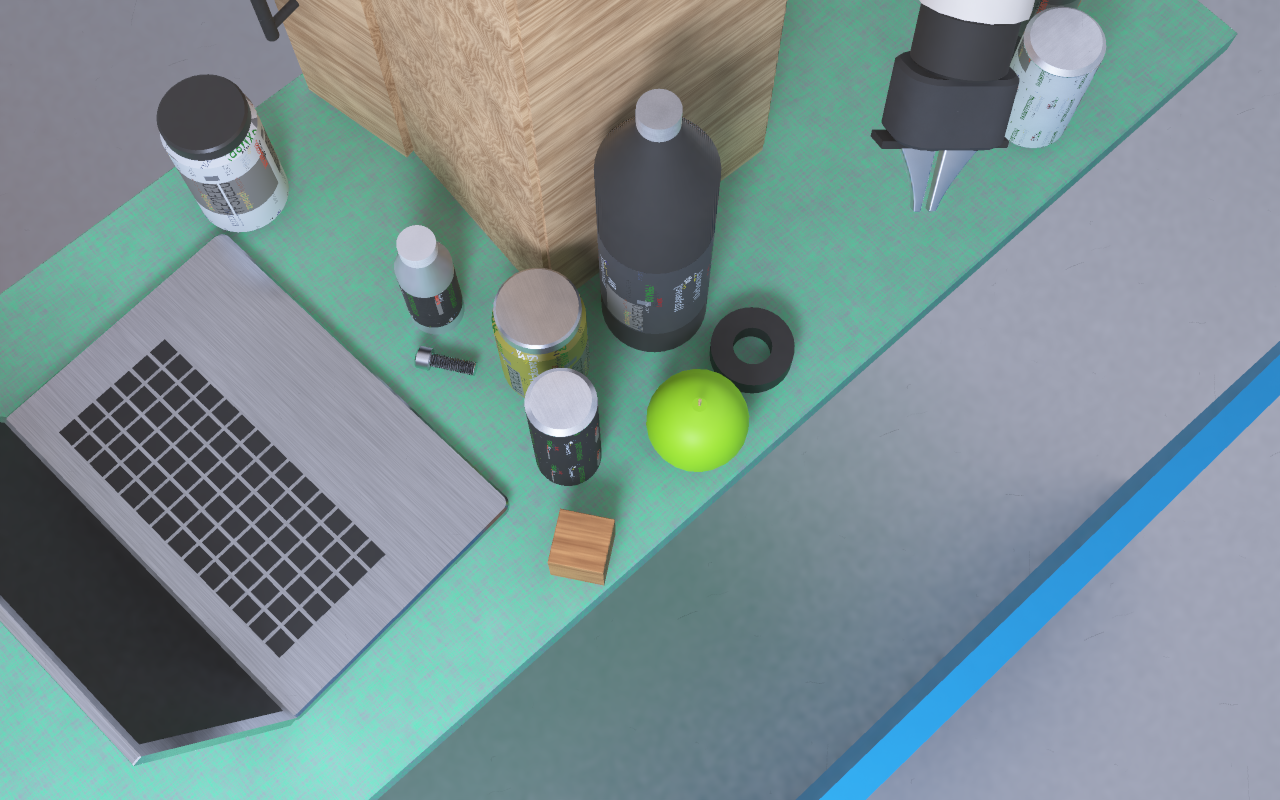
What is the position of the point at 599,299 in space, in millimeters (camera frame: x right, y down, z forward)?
(-34, -84, 1238)

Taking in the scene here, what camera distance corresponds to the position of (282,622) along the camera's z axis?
113.4 cm

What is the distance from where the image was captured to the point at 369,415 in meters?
1.191

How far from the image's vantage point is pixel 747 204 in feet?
4.162

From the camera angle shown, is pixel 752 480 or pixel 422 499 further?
pixel 752 480

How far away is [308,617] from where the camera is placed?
1.135 meters

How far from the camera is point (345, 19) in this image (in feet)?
3.649

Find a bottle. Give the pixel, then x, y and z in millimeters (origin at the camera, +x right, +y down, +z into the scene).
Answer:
[656, 224], at (11, -119, 1003)

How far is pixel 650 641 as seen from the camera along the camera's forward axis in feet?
6.611

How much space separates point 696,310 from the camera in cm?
117.9

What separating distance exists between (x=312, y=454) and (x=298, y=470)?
17 millimetres

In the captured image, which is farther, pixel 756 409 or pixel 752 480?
pixel 752 480

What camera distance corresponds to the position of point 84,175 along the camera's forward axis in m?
2.254

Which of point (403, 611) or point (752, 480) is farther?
point (752, 480)

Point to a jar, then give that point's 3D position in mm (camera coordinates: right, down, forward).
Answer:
(222,152), at (-322, -191, 1139)

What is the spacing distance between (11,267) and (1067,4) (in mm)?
1623

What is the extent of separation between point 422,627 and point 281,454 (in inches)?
7.10

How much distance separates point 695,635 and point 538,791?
29.4 cm

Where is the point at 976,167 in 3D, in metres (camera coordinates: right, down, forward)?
(0.292, -0.202, 1.281)
